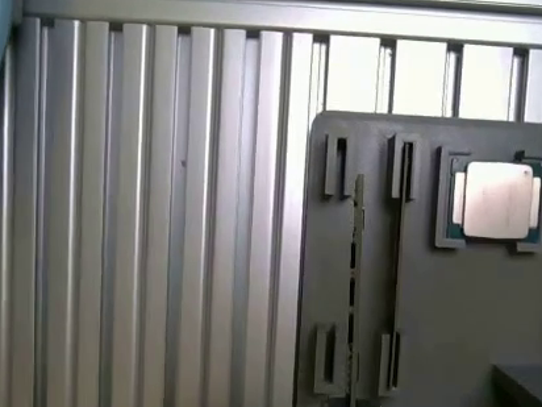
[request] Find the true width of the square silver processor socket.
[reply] 1.9 in
